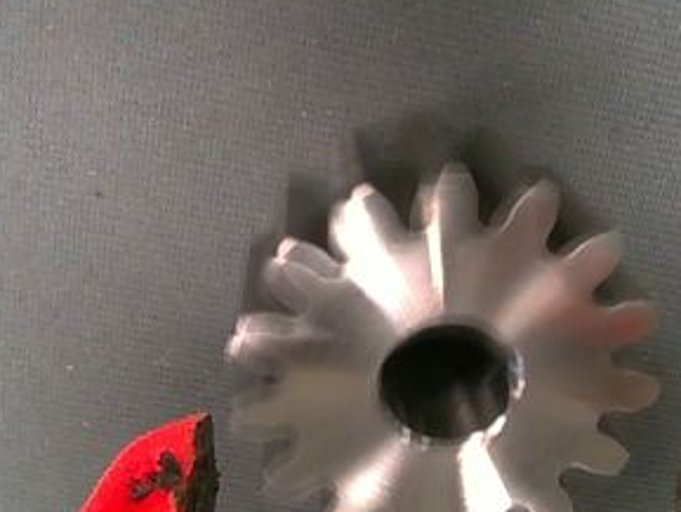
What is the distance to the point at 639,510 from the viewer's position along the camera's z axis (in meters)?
0.153

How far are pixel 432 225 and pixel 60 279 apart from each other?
0.055 meters

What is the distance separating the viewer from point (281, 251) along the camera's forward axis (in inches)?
5.06

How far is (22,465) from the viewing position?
146 mm

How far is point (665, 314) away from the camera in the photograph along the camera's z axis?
0.140 meters

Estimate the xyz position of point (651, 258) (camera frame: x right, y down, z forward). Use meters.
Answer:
(0.047, 0.000, 0.137)

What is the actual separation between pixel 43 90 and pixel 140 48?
1.5cm

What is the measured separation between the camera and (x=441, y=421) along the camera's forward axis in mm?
131

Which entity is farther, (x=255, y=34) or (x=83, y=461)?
(x=83, y=461)

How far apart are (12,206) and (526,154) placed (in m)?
0.073

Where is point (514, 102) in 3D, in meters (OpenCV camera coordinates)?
(0.024, -0.021, 0.128)

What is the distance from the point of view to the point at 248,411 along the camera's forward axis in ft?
0.434

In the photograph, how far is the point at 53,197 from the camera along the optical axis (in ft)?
0.430

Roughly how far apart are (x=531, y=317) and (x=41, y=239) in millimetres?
71

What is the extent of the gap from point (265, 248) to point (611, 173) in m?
0.051

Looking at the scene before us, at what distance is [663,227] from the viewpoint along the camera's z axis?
0.135 metres

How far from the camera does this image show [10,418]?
14.3 centimetres

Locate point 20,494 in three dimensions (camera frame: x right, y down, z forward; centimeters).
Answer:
(-5.1, 3.8, 14.8)

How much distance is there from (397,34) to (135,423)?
7.1 cm
